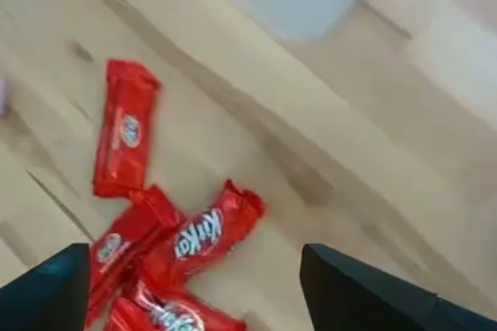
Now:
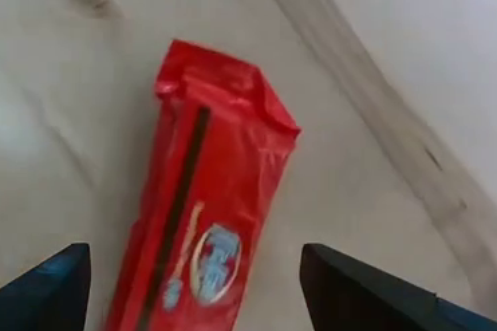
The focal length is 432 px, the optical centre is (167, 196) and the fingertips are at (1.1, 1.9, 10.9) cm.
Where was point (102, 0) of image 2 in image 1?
[87, 55]
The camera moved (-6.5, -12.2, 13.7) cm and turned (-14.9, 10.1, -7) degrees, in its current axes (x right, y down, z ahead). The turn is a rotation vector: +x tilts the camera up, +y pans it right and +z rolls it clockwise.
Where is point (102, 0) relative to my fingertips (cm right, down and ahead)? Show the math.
Same point in image 1: (87, 55)
Lens distortion: small
Without the rotation = (87, 55) rotated by (14.9, -10.1, 7) degrees = (16, -112)
Disparity in y = -112 - 0 = -112 px
Pixels from centre = -112 - 196 = -308 px
Depth = (focal length * move down - pixels from centre * move ahead) / disparity = (432 * (-12.2) - (-308) * 13.7) / (-112) = (-5270.4 - (-4219.6)) / (-112) = -1050.8 / (-112) = 9.4 cm
Right of the camera = (x - centre x) * depth / focal length = (102 - 167) * 9.4 / 432 = -1.4 cm
Down from the camera = (y - centre y) * depth / focal length = (0 - 196) * 9.4 / 432 = -4.3 cm
Offset = (right, down, depth) - fingertips = (-1.4, -4.3, 9.4) - (1.1, 1.9, 10.9) = (-2.5, -6.2, -1.5) cm
Would the fingertips close on that exact spot? no
